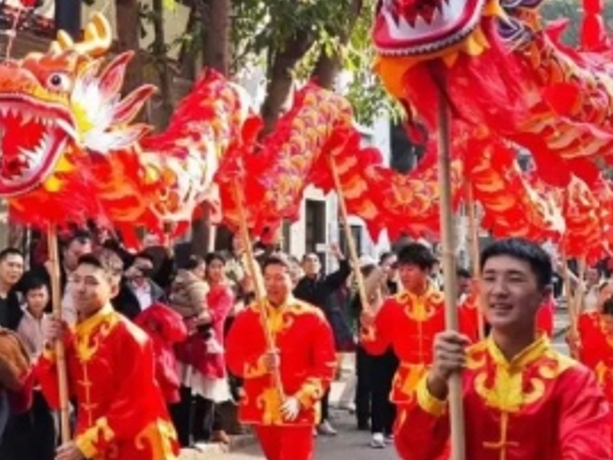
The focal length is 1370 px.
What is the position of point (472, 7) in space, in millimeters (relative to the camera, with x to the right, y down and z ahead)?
(485, -647, 4000)

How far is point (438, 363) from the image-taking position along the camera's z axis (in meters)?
3.83

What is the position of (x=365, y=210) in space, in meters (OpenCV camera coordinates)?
(0.44, -0.14, 10.22)

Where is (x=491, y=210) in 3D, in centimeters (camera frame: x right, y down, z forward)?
(134, -14, 999)

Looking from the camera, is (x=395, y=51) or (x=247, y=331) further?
(x=247, y=331)

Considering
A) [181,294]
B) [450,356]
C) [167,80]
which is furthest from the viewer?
[167,80]

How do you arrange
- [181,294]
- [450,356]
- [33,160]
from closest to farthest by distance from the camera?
[450,356], [33,160], [181,294]

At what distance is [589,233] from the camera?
39.3 ft

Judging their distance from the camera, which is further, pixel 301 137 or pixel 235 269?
pixel 235 269

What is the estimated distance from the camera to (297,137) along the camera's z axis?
9.27 meters

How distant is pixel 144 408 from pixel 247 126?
265 centimetres

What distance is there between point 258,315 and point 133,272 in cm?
302

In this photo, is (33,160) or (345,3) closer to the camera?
(33,160)

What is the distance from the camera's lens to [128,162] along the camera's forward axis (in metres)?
6.74

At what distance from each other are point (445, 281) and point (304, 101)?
5.75 metres

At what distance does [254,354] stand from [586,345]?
13.2 feet

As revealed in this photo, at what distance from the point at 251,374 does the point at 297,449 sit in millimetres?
573

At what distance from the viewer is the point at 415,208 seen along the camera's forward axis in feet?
33.6

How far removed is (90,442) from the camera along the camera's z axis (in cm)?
600

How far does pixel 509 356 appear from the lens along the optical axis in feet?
13.5

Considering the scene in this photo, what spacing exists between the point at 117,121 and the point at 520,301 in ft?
10.3

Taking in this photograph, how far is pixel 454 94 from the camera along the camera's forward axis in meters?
4.14

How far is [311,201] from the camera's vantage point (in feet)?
90.2
